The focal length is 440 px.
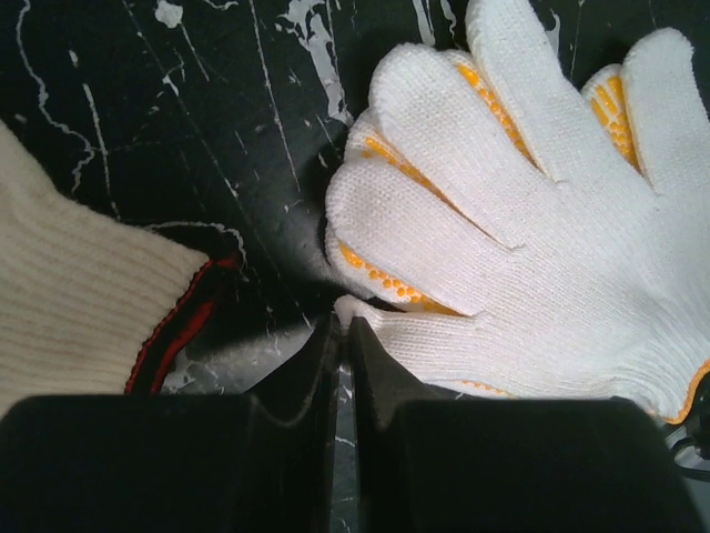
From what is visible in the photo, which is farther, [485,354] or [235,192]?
[485,354]

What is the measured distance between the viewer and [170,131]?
0.12 meters

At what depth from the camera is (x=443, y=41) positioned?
5.52 inches

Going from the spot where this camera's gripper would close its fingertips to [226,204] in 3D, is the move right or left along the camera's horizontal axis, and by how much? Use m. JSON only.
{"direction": "left", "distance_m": 0.036}

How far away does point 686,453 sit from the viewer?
272 mm

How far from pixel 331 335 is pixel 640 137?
0.482 ft

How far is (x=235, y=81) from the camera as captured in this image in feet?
0.41

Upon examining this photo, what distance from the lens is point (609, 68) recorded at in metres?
0.16

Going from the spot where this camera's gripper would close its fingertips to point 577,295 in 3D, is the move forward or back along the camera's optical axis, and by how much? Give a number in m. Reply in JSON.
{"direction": "forward", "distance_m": 0.029}

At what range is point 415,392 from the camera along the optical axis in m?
0.08

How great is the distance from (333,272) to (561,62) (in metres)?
0.11

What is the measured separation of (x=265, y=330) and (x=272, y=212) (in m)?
0.04

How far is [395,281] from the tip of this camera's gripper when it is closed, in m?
0.02

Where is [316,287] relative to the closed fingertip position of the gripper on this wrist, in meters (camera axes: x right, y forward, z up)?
(-0.010, 0.004, 0.013)

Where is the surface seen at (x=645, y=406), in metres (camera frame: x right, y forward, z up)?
(0.153, 0.221, -0.070)

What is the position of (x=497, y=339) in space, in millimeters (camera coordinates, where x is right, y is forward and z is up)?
(59, 169, -27)

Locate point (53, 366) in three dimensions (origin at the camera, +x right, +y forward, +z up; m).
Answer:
(-0.083, 0.122, -0.027)

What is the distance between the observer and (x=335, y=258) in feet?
0.47

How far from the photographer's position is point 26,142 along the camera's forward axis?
0.11m

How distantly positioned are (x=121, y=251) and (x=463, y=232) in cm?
10.6

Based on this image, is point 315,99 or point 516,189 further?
point 516,189

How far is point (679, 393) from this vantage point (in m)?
0.22

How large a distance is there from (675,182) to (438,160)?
0.381 ft

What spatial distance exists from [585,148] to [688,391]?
0.516 ft

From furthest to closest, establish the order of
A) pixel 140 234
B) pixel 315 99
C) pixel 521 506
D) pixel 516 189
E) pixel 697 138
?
pixel 697 138 > pixel 516 189 > pixel 315 99 > pixel 140 234 > pixel 521 506

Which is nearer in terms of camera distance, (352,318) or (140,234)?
(140,234)

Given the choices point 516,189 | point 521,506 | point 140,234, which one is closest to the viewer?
point 521,506
